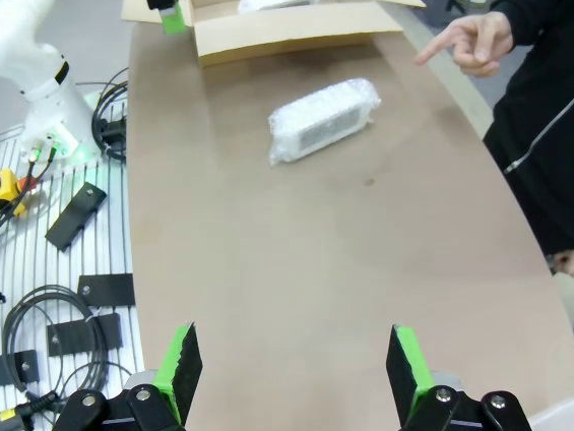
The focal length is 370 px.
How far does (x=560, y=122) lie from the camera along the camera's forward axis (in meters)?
0.473

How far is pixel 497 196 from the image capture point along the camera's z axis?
529 mm

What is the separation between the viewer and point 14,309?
534 mm

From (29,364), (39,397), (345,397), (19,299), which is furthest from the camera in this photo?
(19,299)

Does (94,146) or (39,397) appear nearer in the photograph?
(39,397)

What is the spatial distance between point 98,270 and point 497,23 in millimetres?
771

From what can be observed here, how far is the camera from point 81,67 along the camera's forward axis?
1876 millimetres

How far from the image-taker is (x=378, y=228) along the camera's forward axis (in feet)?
1.645

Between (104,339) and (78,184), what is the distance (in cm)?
35.2

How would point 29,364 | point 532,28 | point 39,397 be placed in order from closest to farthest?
point 532,28 < point 39,397 < point 29,364

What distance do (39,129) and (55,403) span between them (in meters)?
0.556

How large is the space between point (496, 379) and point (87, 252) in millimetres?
715

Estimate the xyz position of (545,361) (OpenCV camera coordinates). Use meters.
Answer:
(0.368, 0.201, 0.402)

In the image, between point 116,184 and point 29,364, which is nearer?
point 29,364

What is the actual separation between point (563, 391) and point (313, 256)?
0.427m

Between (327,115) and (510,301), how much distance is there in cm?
37.1

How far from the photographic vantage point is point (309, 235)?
19.51 inches

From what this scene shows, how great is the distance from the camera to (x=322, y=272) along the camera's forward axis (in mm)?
470

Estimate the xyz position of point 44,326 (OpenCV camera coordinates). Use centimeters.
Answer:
(-44.8, 20.3, 55.7)

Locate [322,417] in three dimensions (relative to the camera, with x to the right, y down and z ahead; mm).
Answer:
(43, 233, 384)

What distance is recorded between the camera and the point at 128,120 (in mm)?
601

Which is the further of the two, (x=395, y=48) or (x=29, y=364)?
(x=395, y=48)

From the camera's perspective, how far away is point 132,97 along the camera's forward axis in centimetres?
63.2
